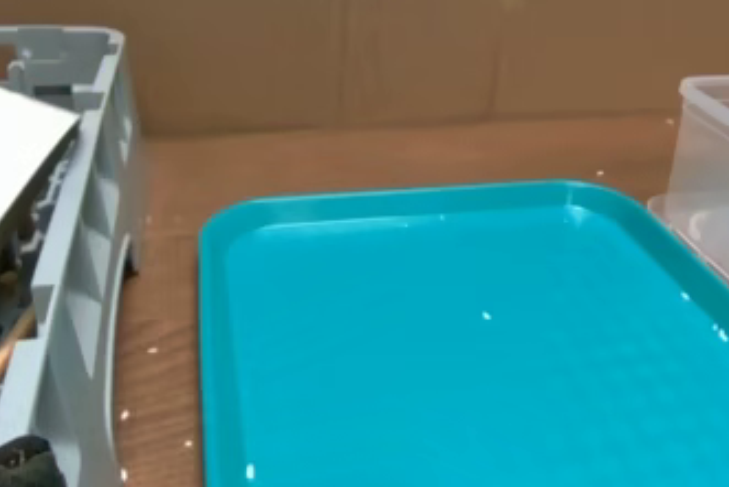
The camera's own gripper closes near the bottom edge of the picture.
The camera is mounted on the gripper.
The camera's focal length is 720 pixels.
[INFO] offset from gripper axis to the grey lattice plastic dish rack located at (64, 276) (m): 0.120 to the left / 0.054 down
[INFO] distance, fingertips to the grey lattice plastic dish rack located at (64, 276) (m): 0.196
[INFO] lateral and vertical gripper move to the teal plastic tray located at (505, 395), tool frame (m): 0.048 to the right / 0.159 down
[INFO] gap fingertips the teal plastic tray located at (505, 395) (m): 0.267
